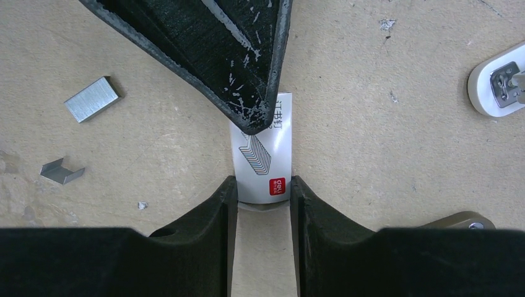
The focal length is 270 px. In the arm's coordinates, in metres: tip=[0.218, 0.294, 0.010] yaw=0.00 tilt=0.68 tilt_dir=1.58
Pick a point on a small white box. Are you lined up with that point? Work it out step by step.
Small white box: pixel (263, 154)
Spot straight below the gripper: (264, 180)
Offset right in the picture ≈ -0.001 m
Offset up in the picture ≈ 0.018 m
Picture right, in the arm's axes = (cos(yaw), sin(yaw)) = (cos(0.00), sin(0.00)) = (1.000, 0.000)
Picture up, in the arm's axes = (-sin(yaw), cos(yaw)) = (0.000, 1.000)
Move = offset right × picture right + offset up × picture up = -0.001 × (1.000, 0.000) + 0.018 × (0.000, 1.000) = (-0.001, 0.018) m
Target = tip + move = (0.218, 0.294) + (-0.001, 0.018) = (0.217, 0.312) m
Distance to move = √((-0.001)² + 0.018²) = 0.018 m
Lined up (within 0.02 m)? 0.018 < 0.02, so yes
